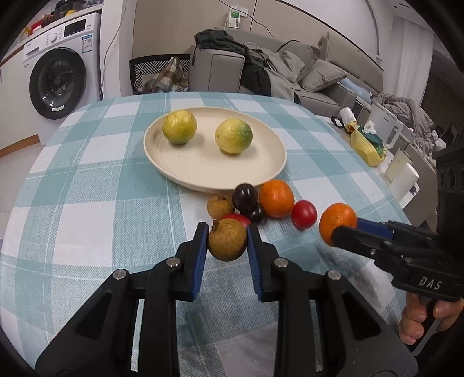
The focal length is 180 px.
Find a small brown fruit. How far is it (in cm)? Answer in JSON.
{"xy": [228, 235], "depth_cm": 10.6}
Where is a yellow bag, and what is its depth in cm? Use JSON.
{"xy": [361, 146], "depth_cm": 50.2}
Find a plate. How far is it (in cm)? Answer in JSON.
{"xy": [197, 165], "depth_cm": 22.5}
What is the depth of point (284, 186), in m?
0.18
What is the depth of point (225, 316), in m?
0.11
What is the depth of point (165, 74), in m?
1.20
